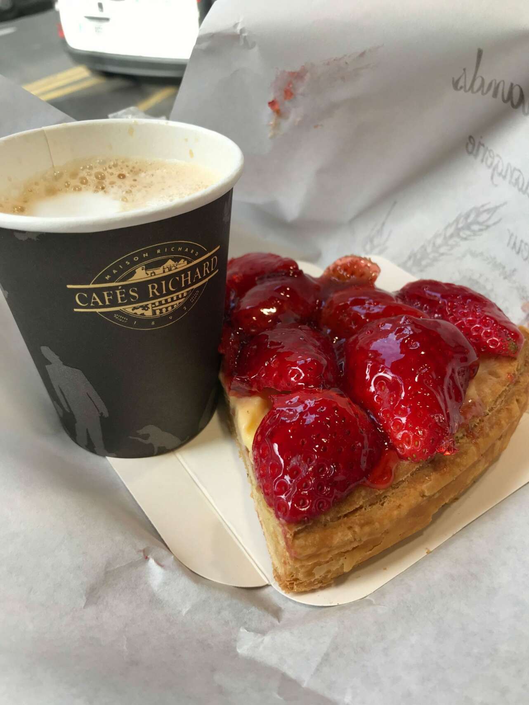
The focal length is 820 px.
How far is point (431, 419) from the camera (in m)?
0.19
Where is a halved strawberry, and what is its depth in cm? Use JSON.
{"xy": [411, 380], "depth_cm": 19.1}
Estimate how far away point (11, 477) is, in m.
0.19
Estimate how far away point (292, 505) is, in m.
0.18
